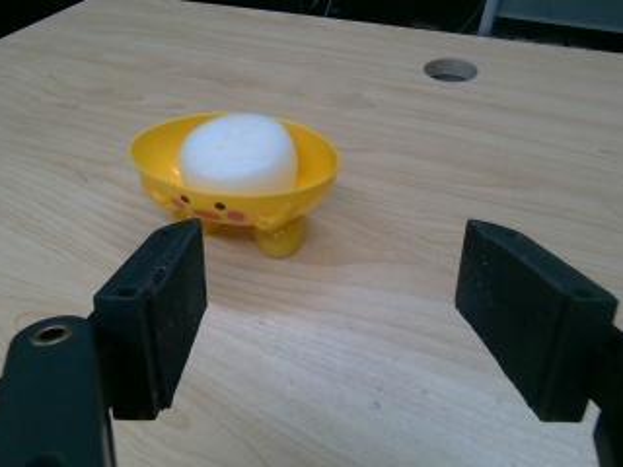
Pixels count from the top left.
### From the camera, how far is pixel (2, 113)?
0.397 meters

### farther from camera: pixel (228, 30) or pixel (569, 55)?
pixel (228, 30)

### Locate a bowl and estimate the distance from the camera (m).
(294, 199), 0.217 meters

